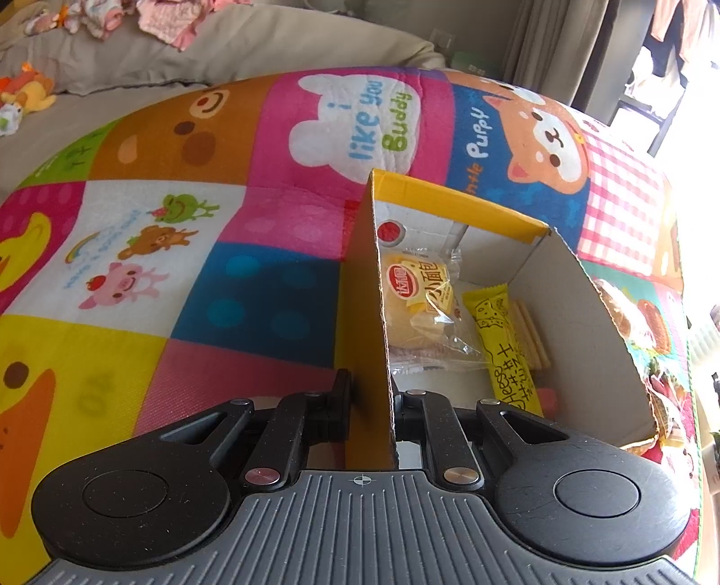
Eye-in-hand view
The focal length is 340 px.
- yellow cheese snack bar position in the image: (502, 347)
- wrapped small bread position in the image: (421, 293)
